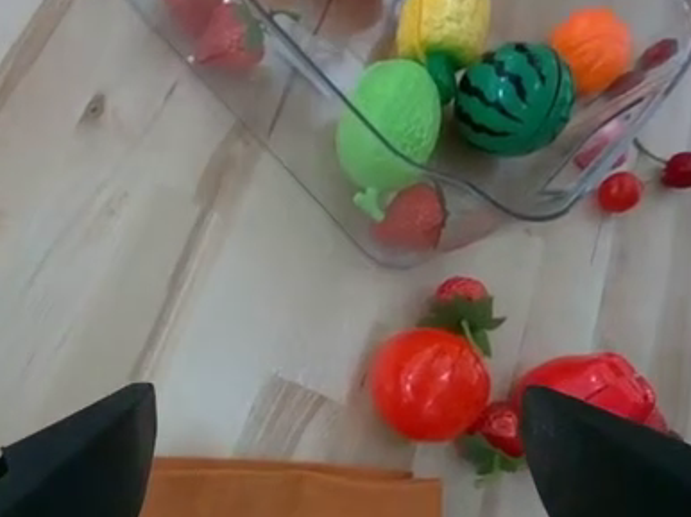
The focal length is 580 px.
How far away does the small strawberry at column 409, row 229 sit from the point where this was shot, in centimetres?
29.5 cm.

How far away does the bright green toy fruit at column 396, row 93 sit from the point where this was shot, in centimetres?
28.2 cm.

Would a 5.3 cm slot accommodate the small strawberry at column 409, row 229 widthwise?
Yes.

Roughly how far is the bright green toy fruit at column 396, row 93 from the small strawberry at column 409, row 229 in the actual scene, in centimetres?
6.7 cm.

